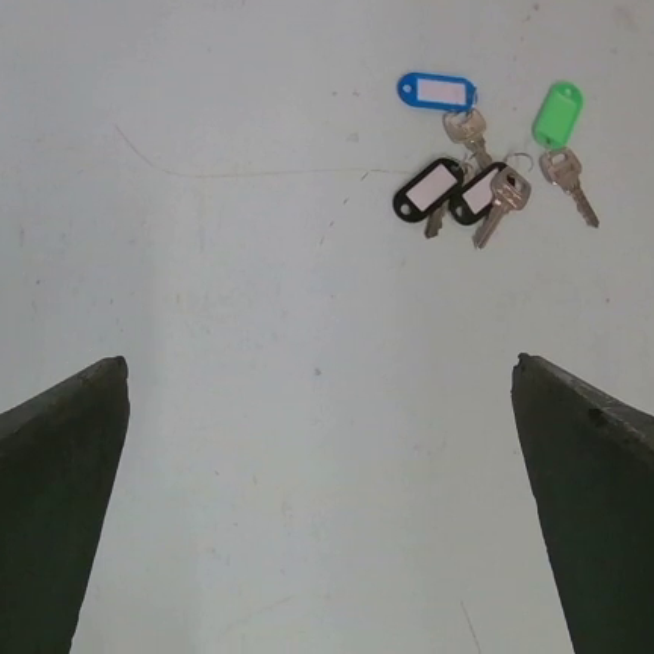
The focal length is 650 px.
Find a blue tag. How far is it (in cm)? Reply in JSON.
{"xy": [441, 93], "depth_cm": 39.0}
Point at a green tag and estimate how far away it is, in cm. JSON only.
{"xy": [560, 109], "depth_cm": 40.2}
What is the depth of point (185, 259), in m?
0.35
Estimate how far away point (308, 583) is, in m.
0.33
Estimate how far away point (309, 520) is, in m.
0.33
